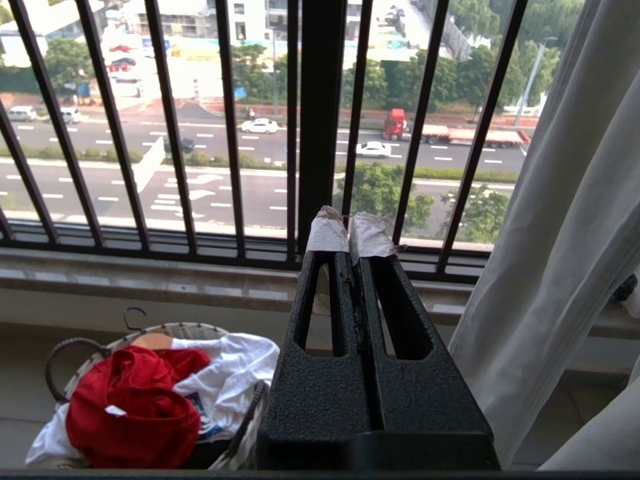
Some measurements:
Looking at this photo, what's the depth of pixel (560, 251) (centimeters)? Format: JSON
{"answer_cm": 46.3}

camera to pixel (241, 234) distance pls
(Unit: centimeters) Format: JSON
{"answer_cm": 111.2}

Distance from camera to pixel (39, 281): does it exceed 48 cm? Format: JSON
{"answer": true}

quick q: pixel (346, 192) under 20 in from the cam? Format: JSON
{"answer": false}

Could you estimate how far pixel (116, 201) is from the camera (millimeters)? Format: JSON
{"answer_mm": 1128}

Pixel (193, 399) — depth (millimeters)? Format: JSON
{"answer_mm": 838}

